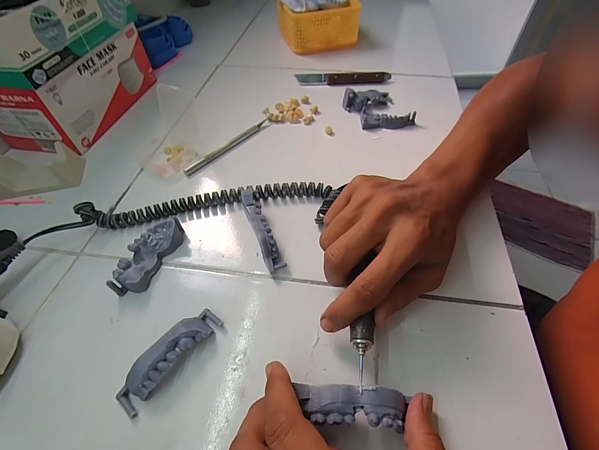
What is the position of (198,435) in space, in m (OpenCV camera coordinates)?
(-0.067, 0.140, 0.205)

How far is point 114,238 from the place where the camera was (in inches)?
12.28

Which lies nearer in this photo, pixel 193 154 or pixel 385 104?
pixel 193 154

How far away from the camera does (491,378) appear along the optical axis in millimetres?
215

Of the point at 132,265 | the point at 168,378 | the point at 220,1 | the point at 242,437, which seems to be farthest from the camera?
the point at 220,1

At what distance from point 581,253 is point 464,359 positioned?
127.7 centimetres

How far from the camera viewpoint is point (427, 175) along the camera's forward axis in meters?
0.277

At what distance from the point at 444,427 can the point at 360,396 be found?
0.066 metres

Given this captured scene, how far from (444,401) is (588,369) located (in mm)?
150

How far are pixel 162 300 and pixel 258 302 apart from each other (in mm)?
84

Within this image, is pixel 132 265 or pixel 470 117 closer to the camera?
pixel 132 265

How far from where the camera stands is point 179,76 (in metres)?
0.563

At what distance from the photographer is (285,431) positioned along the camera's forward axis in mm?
150

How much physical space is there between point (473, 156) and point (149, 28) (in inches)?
22.36

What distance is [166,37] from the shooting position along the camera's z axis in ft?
1.795

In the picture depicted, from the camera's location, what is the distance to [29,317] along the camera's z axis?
26.0cm

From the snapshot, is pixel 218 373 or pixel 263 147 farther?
pixel 263 147

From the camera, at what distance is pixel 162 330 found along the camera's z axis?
0.248 metres

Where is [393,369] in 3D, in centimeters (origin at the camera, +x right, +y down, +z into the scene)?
(7.1, 10.8, 22.3)

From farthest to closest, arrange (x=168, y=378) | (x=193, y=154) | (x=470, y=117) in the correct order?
(x=193, y=154) > (x=470, y=117) > (x=168, y=378)

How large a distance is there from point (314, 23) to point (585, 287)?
539 mm

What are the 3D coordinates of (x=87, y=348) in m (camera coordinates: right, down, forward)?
(-0.164, 0.096, 0.243)

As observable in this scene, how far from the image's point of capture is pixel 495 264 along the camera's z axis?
282mm
